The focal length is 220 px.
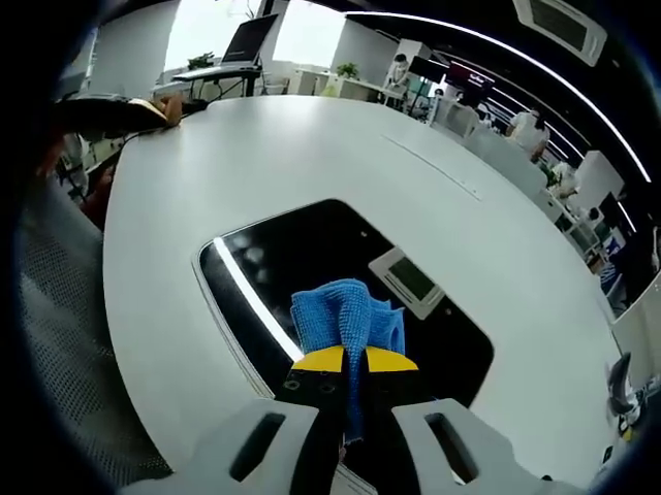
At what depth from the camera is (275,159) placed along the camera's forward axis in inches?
10.69

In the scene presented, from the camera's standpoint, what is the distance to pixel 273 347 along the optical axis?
117mm

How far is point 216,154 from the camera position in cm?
25.3

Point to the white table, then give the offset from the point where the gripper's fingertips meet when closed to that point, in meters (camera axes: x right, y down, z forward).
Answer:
(310, 155), offset (-0.059, -0.199, 0.175)

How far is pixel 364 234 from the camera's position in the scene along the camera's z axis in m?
0.204

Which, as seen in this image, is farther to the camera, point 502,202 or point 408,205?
point 502,202

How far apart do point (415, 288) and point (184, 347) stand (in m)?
0.180

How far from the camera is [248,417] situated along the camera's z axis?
47mm

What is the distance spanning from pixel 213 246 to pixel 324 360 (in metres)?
0.125

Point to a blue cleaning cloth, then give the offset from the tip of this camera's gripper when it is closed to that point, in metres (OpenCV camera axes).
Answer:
(346,318), offset (-0.009, -0.019, -0.015)

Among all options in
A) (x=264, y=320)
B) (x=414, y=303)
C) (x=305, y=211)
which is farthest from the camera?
(x=305, y=211)

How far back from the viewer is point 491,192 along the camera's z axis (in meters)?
0.467

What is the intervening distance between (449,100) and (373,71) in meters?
3.316

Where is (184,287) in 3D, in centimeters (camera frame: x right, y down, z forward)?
(-11.4, 2.6, 12.6)

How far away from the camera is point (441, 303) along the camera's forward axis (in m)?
0.170

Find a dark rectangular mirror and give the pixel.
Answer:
(310, 269)

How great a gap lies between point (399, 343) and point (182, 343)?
136 millimetres

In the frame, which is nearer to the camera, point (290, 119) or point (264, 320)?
point (264, 320)

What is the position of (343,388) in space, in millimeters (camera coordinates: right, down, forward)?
(1, 52, 70)

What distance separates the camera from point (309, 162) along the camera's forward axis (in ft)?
0.937
